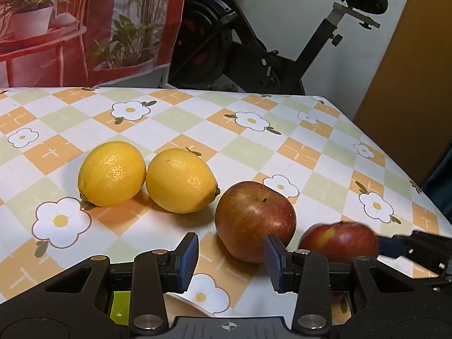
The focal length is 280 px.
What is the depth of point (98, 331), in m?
0.053
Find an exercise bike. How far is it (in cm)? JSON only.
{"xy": [207, 52], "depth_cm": 125.8}
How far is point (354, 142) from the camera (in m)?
0.460
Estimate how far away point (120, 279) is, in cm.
9.1
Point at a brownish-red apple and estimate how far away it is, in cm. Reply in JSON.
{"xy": [250, 210], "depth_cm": 20.5}
